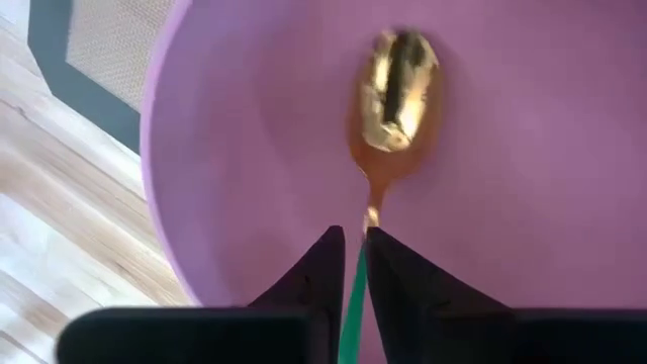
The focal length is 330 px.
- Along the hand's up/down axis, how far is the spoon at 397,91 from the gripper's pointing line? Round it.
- up by 0.05 meters
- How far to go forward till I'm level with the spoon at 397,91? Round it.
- ~0.02 meters
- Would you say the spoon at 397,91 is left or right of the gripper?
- right
